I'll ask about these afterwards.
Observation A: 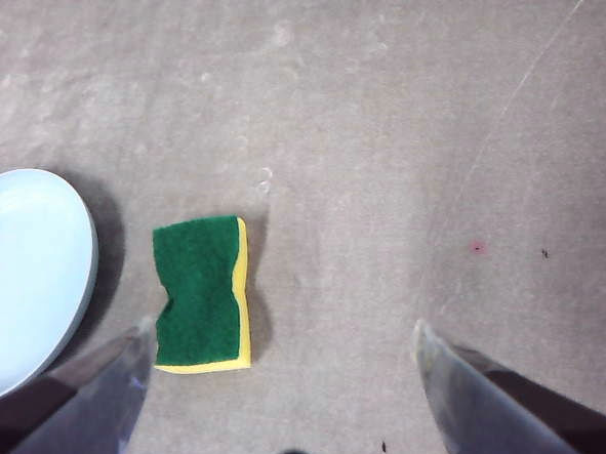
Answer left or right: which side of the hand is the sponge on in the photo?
left

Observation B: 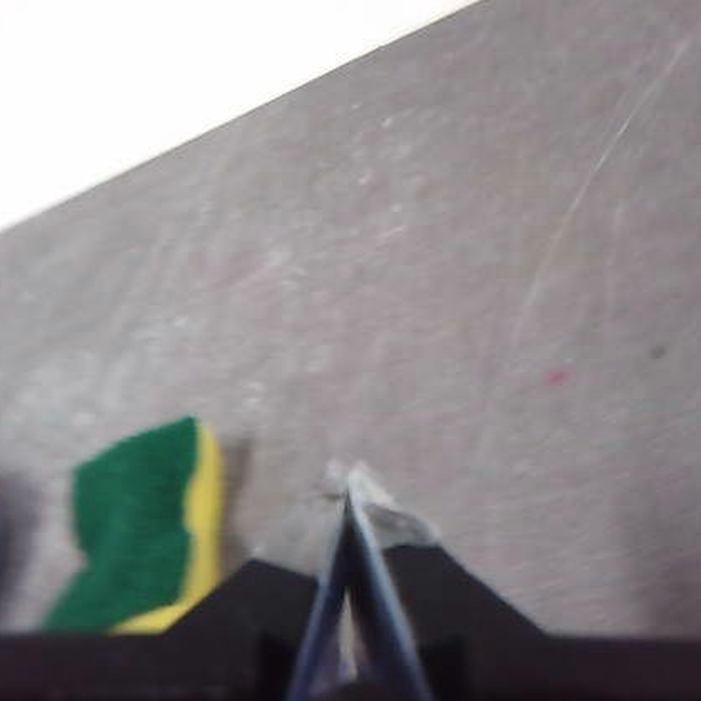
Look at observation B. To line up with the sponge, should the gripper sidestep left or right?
left

